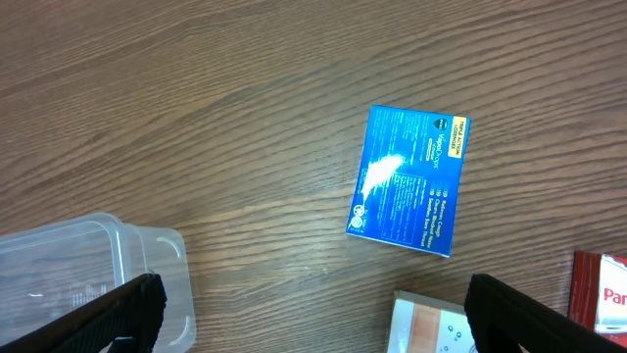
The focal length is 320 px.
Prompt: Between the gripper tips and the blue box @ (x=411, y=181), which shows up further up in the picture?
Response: The blue box @ (x=411, y=181)

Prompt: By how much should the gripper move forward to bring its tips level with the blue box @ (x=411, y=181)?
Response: 16.2cm

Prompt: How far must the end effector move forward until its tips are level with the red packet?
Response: 9.7cm

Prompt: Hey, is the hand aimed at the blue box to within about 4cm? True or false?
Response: False

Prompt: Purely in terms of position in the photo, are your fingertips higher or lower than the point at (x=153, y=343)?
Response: Higher

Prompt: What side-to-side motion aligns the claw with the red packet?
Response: Right by 20.4cm

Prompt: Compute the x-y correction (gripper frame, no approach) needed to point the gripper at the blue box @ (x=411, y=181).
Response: Right by 8.1cm, down by 4.1cm

